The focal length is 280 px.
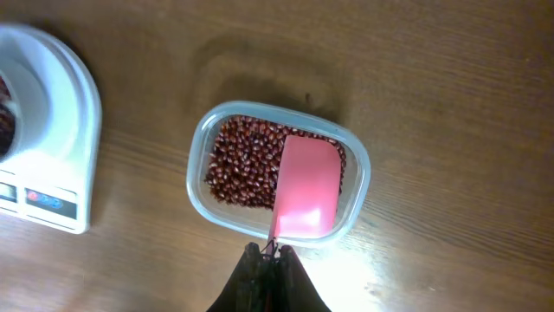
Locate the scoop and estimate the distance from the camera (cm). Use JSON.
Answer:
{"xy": [308, 187], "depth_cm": 11.8}

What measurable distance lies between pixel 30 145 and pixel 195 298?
262mm

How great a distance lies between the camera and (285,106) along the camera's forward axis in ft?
1.01

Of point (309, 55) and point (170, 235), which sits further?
point (170, 235)

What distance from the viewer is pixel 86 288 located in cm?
38.3

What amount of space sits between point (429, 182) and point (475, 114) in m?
0.09

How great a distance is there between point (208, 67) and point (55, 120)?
0.17 metres

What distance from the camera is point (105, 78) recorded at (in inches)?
12.40

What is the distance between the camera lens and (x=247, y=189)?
0.28m

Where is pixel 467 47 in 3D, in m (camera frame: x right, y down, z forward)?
(0.197, -0.111, 0.285)

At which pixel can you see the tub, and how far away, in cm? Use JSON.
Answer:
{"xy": [362, 177], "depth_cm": 24.7}

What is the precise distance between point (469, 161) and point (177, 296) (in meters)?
0.40

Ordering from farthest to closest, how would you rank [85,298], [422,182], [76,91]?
[85,298] → [422,182] → [76,91]

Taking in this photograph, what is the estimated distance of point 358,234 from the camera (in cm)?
33.9

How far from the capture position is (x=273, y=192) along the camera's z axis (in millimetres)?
289

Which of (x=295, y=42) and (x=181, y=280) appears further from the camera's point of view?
(x=181, y=280)

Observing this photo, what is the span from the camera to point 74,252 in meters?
0.37

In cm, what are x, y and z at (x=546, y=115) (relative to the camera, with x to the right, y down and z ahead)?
(28.9, -4.2, 29.6)

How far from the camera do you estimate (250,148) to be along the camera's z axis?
10.82 inches
